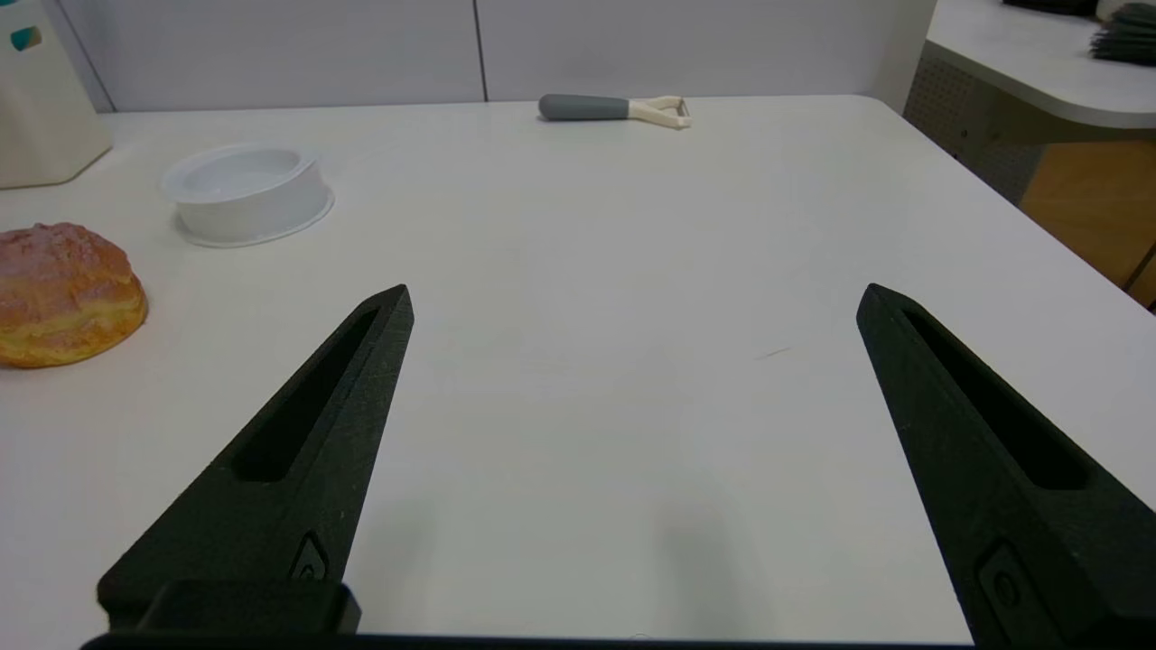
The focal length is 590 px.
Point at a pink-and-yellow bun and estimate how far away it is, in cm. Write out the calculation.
Location: (63, 293)
Endpoints: (74, 224), (74, 363)
Apparent size = 363 - 224 = 139 px
Actual size ≈ 7.2 cm
Depth = focal length * actual size / apparent size = 590 * 7.2 / 139 = 30.6 cm
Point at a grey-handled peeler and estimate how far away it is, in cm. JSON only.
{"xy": [610, 108], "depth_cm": 55.7}
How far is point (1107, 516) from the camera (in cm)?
6.8
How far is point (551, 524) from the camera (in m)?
0.226
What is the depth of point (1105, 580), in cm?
6.1
